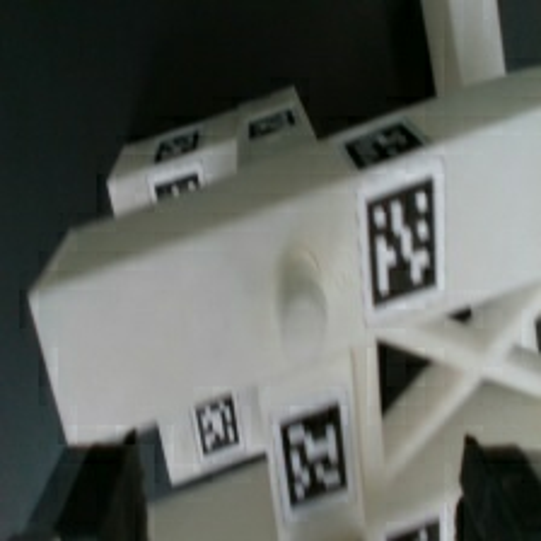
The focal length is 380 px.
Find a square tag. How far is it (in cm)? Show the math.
Location: (402, 213)
Edges: (361, 239), (443, 239)
Size in the image = 443 - 361 = 82 px
Actual size ~ 2.5 cm
Distance from the camera = focal length * actual size / size in the image = 380 * 2.5 / 82 = 11.6 cm
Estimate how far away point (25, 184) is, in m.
0.199
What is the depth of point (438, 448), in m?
0.142
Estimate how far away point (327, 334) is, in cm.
11.7
